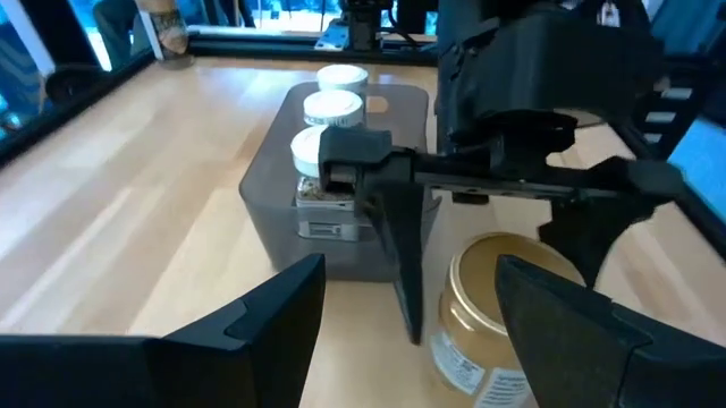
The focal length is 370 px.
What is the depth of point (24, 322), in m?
0.26
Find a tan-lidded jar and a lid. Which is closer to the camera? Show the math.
Tan-lidded jar: pixel (480, 381), depth ≈ 16.7 cm
Lid: pixel (334, 107), depth ≈ 27.4 cm
Depths: 16.7 < 27.4
Closer: tan-lidded jar
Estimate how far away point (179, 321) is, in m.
0.26
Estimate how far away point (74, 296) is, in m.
0.28
